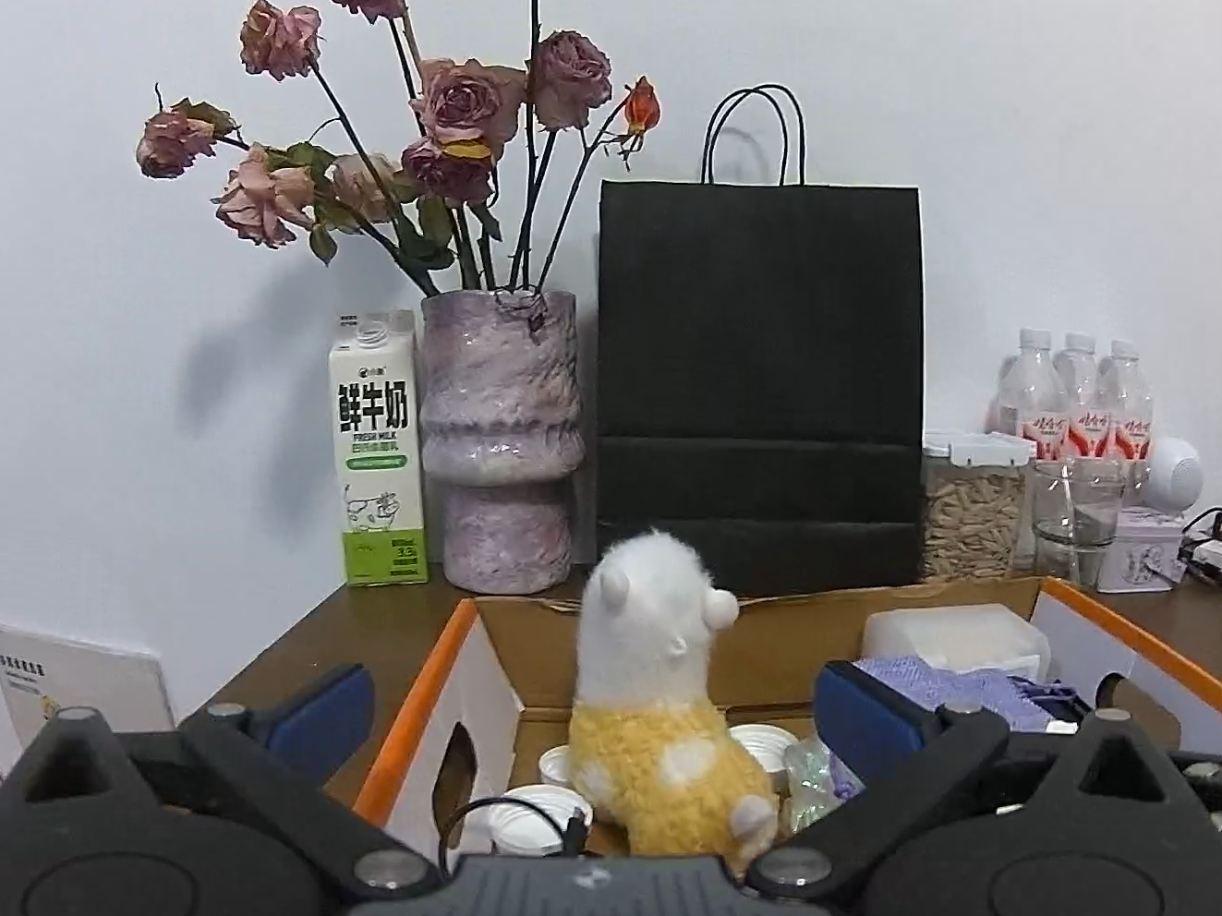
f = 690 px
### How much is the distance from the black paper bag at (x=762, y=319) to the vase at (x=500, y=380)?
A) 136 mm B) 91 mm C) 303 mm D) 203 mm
D

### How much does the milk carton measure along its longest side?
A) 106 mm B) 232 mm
B

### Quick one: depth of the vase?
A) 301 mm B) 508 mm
B

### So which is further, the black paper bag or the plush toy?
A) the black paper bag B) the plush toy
A

